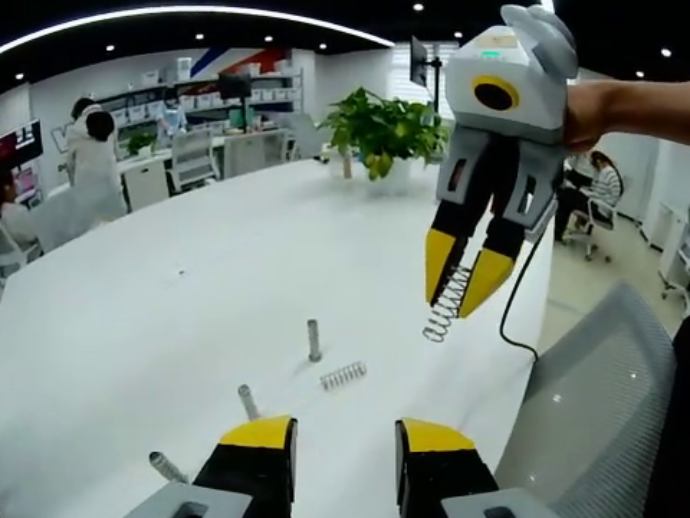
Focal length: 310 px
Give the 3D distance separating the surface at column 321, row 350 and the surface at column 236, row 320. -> approx 13.9 cm
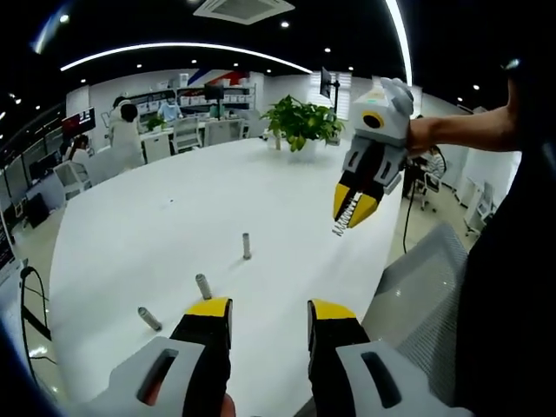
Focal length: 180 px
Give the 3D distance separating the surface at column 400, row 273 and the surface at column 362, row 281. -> approx 8.2 cm
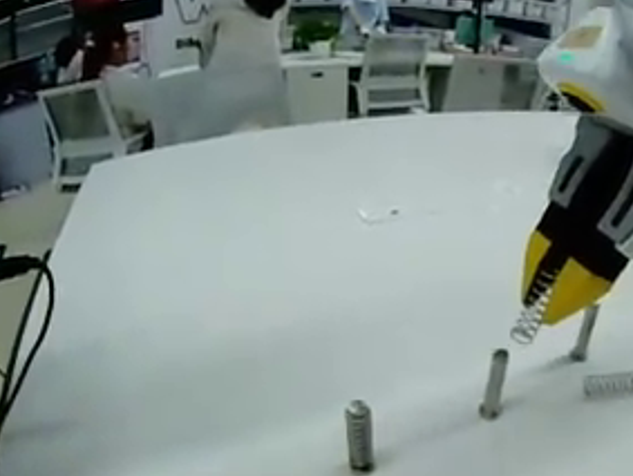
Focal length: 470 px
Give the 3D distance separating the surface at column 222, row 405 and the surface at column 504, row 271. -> approx 33.1 cm
